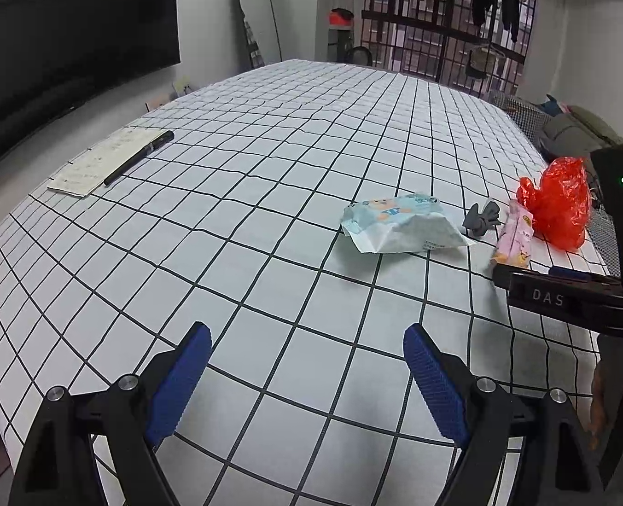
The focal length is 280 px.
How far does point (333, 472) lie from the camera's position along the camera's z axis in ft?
0.37

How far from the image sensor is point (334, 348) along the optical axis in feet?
0.54

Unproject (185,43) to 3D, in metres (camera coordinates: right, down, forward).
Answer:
(-0.750, -1.256, 1.224)

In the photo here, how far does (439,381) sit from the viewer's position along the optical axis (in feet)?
0.26

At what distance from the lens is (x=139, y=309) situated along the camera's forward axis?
17.1 cm

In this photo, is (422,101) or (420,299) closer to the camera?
(420,299)

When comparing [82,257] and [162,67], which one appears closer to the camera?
[82,257]

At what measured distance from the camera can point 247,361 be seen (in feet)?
0.51

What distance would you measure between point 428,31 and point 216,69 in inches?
112.78

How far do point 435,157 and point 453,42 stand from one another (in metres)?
3.78

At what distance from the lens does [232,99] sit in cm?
50.1

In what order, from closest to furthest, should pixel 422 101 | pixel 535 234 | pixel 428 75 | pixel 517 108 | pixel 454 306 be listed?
pixel 454 306
pixel 535 234
pixel 422 101
pixel 517 108
pixel 428 75

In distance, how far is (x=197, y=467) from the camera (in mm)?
107

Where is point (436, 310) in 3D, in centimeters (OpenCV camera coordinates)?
(8.8, 4.1, 18.4)

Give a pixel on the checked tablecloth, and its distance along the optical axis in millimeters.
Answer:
(261, 172), 295 millimeters

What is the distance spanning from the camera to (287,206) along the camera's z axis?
0.833 feet

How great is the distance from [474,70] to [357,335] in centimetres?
366.5

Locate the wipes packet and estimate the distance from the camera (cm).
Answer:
(399, 228), 19.0 cm

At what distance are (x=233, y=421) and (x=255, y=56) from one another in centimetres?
238.2
